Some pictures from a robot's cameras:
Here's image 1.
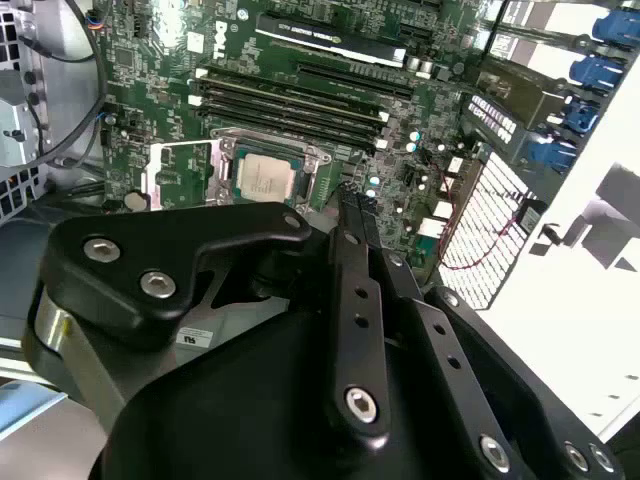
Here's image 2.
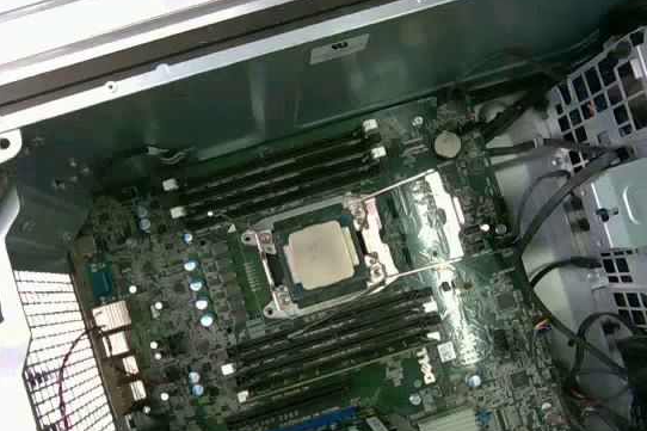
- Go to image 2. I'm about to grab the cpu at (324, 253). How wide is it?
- 4.7 cm
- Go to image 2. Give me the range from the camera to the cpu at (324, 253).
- 35.6 cm
